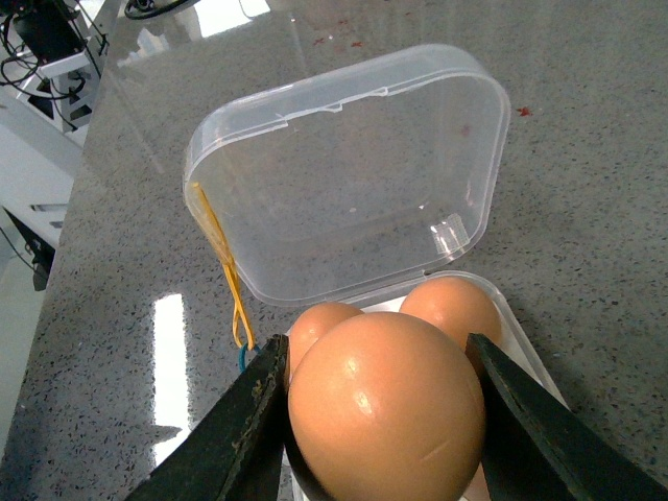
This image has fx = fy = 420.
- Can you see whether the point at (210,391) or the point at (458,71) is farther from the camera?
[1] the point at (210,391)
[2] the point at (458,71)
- [1]
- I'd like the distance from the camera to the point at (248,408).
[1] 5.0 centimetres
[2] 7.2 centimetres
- [2]
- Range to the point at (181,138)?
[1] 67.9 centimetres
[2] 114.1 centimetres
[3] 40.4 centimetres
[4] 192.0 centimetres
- [3]
